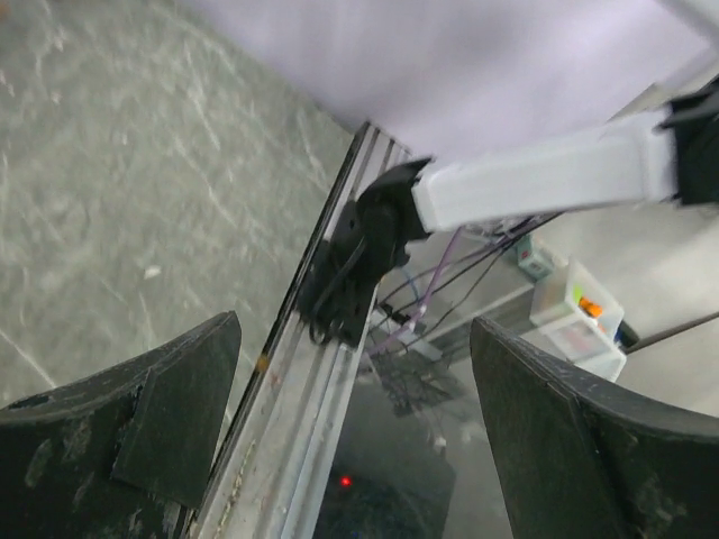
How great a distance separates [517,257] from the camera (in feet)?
2.584

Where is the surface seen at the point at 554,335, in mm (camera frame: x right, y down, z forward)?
(316, 101, 706)

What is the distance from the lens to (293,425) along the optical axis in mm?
393

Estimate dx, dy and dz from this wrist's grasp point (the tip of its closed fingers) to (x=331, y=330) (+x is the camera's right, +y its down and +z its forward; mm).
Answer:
(-28, 41, 303)

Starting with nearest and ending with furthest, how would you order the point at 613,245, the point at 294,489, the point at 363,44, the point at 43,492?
the point at 43,492, the point at 294,489, the point at 363,44, the point at 613,245

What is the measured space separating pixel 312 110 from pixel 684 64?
48.1 centimetres

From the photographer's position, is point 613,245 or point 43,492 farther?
point 613,245

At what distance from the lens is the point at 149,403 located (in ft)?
0.290

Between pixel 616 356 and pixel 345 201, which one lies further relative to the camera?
pixel 616 356

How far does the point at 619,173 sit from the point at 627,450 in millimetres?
298

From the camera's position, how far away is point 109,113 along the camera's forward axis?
1.423 feet

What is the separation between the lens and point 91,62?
450 mm

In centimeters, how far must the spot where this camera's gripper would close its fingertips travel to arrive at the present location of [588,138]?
25.8

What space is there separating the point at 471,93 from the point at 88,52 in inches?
18.90

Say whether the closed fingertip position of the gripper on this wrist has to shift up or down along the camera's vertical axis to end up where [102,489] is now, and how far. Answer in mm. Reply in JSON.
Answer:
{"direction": "down", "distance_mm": 18}

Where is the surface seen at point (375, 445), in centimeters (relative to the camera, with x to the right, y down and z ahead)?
(3.6, 35.9, 91.2)

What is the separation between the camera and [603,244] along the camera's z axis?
34.20 inches

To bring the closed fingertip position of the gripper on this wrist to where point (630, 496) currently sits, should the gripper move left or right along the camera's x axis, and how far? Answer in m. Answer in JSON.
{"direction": "right", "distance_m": 0.038}

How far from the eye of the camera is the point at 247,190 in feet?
1.614

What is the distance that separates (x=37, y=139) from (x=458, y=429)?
98.7 cm

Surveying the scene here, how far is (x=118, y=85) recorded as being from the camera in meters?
0.455

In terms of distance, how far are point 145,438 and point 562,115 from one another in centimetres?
68.3

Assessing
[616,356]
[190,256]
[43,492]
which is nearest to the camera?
[43,492]

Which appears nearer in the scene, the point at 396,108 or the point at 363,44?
the point at 363,44

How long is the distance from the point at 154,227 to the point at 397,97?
1.378ft

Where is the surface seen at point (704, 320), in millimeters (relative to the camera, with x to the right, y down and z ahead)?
(724, 101, 909)

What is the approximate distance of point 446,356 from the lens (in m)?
1.117
